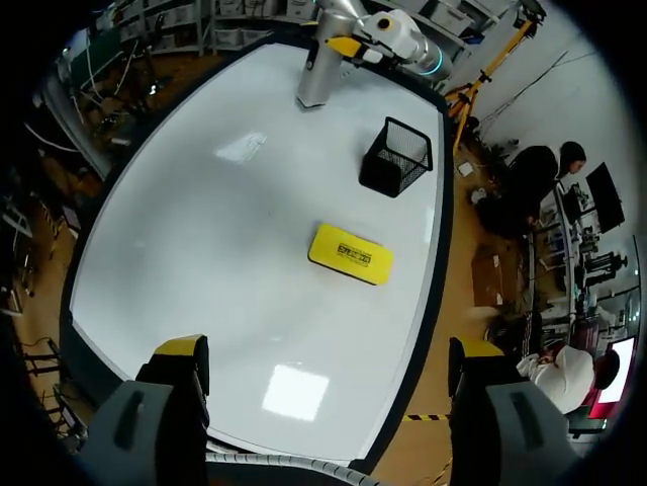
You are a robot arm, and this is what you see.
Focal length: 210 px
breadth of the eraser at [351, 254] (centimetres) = 5.2
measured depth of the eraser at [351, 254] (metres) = 0.271
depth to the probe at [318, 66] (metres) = 0.233
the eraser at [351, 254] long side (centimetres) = 11.0
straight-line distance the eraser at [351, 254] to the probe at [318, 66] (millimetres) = 286
